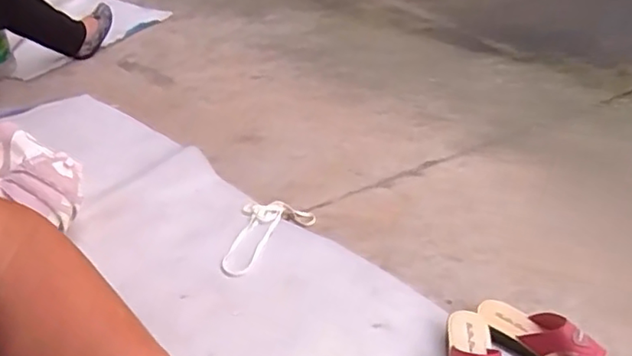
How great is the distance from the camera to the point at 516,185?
1.39 meters

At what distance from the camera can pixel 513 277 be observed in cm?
111.5

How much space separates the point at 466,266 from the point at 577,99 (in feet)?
2.81

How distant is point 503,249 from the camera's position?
46.04 inches

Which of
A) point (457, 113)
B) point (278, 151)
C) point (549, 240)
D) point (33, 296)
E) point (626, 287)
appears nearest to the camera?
point (33, 296)

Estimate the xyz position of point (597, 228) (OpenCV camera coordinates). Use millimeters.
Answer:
(575, 105, 1257)

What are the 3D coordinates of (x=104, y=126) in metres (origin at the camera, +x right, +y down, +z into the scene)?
(-0.576, -0.140, 1.564)

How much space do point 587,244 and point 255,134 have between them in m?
0.78

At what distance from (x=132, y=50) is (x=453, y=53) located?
3.539ft

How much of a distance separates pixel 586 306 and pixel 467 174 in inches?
17.52

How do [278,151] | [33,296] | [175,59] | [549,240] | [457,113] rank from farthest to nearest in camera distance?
[175,59] → [457,113] → [278,151] → [549,240] → [33,296]

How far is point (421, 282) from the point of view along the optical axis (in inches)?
41.80

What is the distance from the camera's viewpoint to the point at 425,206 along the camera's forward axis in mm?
1275

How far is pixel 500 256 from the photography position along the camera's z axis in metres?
1.15

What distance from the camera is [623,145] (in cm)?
153.3

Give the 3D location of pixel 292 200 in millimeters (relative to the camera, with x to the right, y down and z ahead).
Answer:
(-51, 50, 1269)

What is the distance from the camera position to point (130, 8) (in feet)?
7.17

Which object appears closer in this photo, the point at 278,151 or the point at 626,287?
the point at 626,287

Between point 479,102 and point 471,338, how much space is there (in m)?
0.91

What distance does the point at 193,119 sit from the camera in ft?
5.02

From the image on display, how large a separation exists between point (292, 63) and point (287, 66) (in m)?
0.04

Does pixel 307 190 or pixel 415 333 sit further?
pixel 307 190

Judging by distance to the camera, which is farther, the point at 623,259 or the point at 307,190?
the point at 307,190
